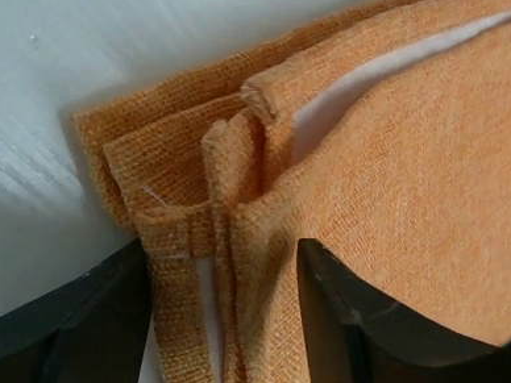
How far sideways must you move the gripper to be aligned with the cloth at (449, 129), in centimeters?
8.6 centimeters right, roughly.
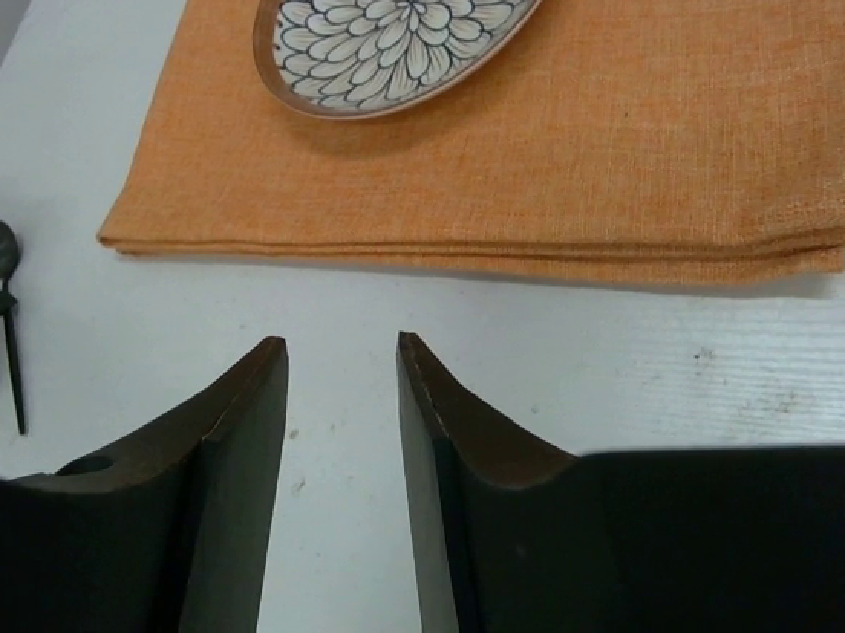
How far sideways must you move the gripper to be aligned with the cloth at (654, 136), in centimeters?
13.7 centimeters right, roughly.
